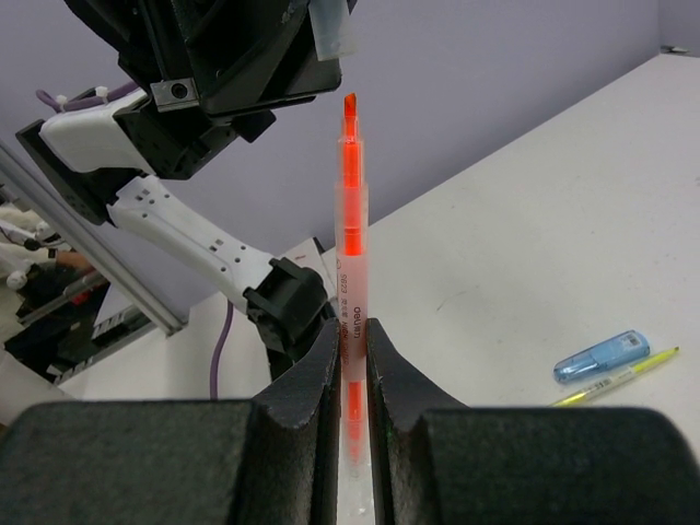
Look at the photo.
Work out which of the spot at x=41, y=500 and the spot at x=661, y=293 is closer to the camera.
Answer:
spot at x=41, y=500
depth of the spot at x=673, y=263 relative to the spot at x=317, y=409, how much more
[millimeters] Digits only.
Answer:
367
Checking: how far is the spot at x=529, y=316 from my camera right now (millimeters)? Digits only.
Answer:
477
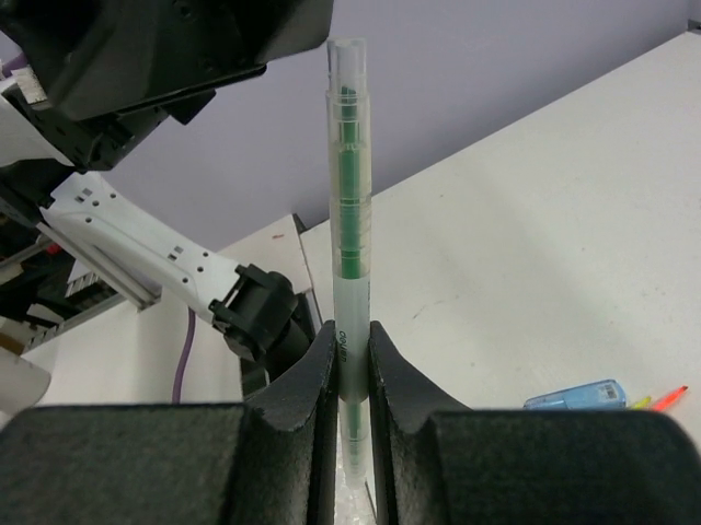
Work out which of the spot at x=414, y=160 and the spot at x=180, y=248 is closer to the camera.
Answer:
spot at x=180, y=248
depth of the spot at x=573, y=61 relative to the spot at x=428, y=22, how much more
[millimeters] Digits only.
Answer:
96
Checking: how far is the spot at x=600, y=205 from my camera right now (millimeters)? Digits only.
Answer:
522
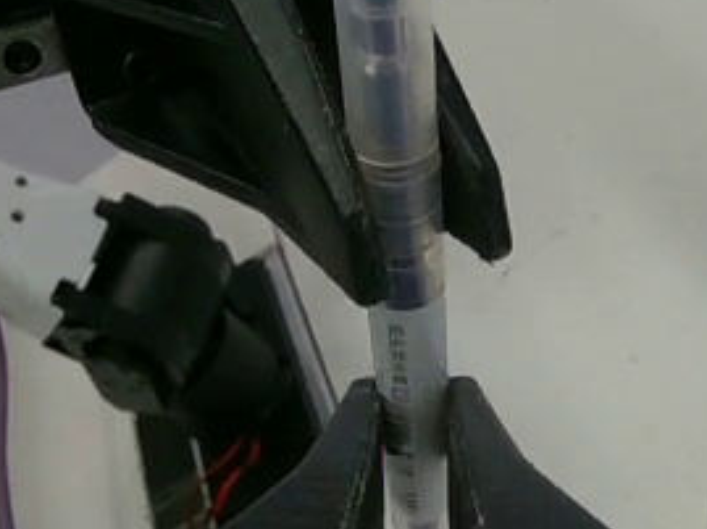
Work out which of the spot at x=600, y=48 and the spot at x=434, y=438 is closer to the camera.
Answer:
spot at x=434, y=438
depth of the spot at x=38, y=480 relative to the spot at x=545, y=238, how much more
[millimeters] Digits only.
Answer:
104
Checking: how far is the spot at x=298, y=338 from my camera right now (millimeters)? Digits only.
Answer:
606
